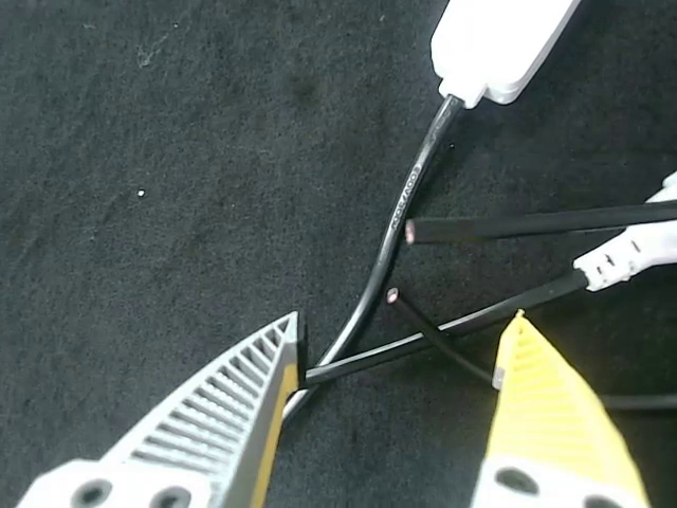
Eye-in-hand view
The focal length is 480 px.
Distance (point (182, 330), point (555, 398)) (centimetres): 11.7
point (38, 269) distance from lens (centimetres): 18.1
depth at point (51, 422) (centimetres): 17.4
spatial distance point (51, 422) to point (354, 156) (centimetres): 14.4
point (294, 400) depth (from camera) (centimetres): 15.1
